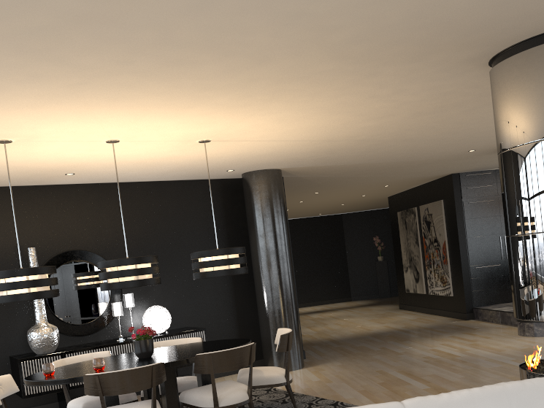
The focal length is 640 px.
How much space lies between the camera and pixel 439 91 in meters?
5.45

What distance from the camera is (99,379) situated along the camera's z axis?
4861mm

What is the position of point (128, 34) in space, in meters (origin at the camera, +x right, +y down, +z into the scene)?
(-0.73, -0.85, 3.46)

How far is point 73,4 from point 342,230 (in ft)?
56.8

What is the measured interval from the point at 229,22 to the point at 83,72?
1.05m

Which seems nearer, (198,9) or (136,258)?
(198,9)

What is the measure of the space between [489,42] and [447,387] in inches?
143

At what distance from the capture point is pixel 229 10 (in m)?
3.29

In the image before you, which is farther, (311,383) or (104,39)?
(311,383)

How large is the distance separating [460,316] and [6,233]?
8.14m

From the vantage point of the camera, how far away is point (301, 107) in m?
5.47

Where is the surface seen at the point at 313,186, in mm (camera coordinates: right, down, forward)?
(736, -300, 11481)

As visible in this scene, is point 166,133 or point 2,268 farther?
point 2,268

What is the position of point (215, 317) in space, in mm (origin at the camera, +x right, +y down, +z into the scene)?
(-787, 1565, 8788)

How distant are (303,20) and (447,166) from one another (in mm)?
7698

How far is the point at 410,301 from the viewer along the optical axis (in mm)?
14599

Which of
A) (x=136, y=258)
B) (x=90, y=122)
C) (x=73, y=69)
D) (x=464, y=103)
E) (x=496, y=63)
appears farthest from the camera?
(x=464, y=103)

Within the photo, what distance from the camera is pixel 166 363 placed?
5255 mm

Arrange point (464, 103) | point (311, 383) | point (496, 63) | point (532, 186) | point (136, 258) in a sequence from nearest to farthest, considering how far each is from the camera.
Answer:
1. point (532, 186)
2. point (496, 63)
3. point (136, 258)
4. point (464, 103)
5. point (311, 383)

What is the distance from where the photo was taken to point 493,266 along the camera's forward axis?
11.9 meters

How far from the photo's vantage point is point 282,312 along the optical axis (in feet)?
28.1

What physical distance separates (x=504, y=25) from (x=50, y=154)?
416 centimetres

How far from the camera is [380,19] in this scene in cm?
364
